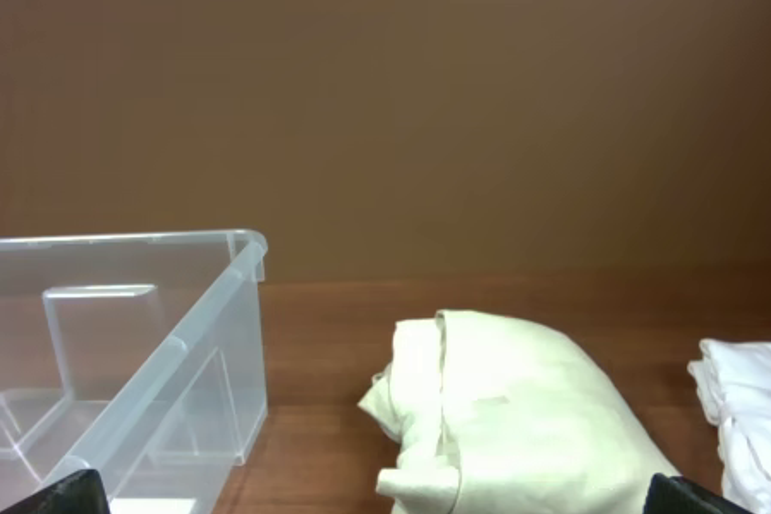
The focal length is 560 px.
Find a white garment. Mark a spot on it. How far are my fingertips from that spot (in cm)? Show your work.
Where the fingertips would meet: at (388, 500), depth ≈ 9.5 cm
White garment: at (529, 458), depth ≈ 26.8 cm
Ahead = object depth - fingertip depth = 26.8 - 9.5 = 17.3 cm
Right of the fingertips ≈ 6.7 cm
Down from the fingertips ≈ 4.4 cm
Total distance = √(ahead² + right² + down²) = √(17.3² + 6.7² + 4.4²) = 19.1 cm
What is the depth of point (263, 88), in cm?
54.7
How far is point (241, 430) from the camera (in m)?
0.373
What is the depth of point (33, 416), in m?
0.432
